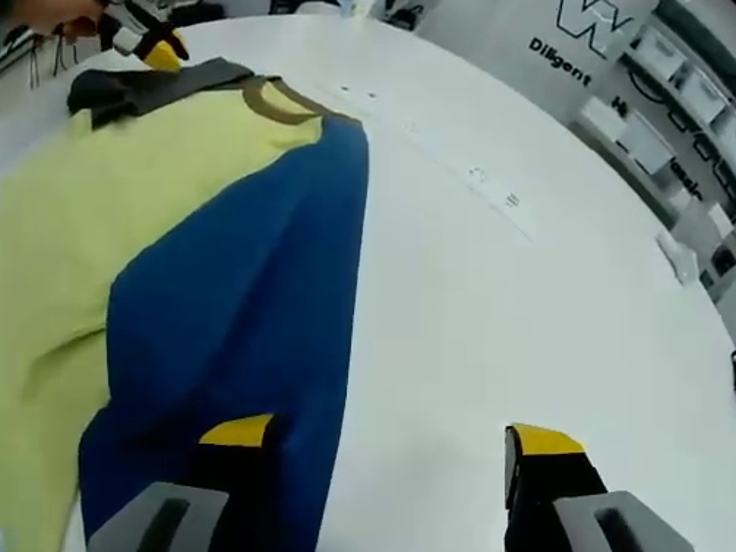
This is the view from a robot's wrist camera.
[request] I want to know how far point 502,409 is from the camera. Measure in cm.
[reply] 15.2 cm
[request] How far would I have to move to get from point 502,409 to point 425,76 in a straight line in cm?
[reply] 50.3 cm
[request] What is the distance between the camera and point 448,308 in cm?
[reply] 18.1 cm
[request] Farther one, point 425,76 or point 381,344?
[reply] point 425,76
[request] Guess how far point 183,155 is from the lens. Measure in cm.
[reply] 18.7 cm
